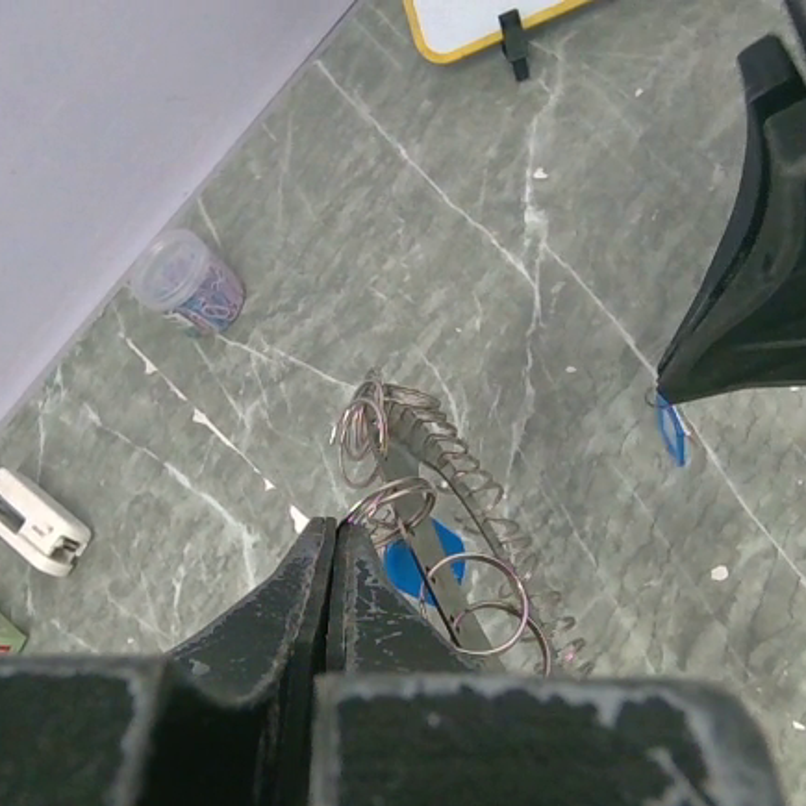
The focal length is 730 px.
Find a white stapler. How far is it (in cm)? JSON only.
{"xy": [25, 514], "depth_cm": 50.3}
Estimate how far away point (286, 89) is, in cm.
59.7
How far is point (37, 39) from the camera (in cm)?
48.9
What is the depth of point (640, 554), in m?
0.347
